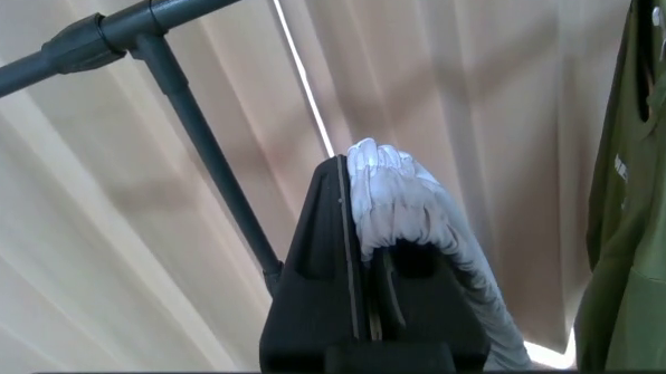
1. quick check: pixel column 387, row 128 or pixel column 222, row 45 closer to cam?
pixel column 222, row 45
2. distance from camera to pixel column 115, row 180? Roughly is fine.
approx. 0.60 m
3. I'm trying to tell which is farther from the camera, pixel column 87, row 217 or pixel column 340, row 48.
pixel column 87, row 217
